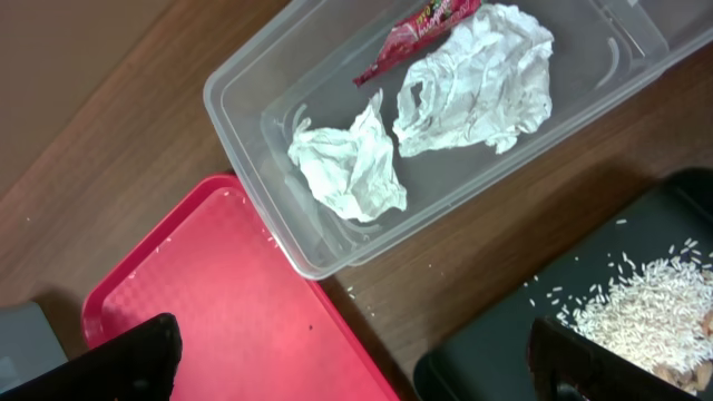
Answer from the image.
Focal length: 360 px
What lateral offset separates the red wrapper from the gripper's fingertips, in cm?
right: 5.2

would 64 cm of forward travel leave the gripper short of the red wrapper
no

